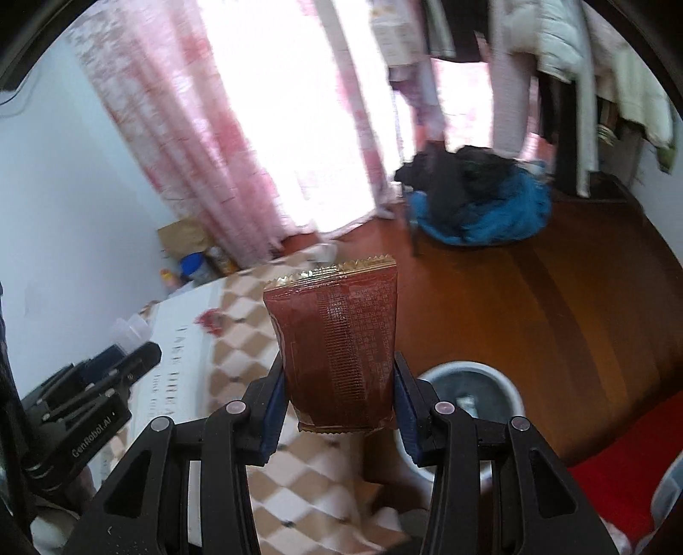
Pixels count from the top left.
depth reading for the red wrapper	10.1 cm
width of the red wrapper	4.6 cm
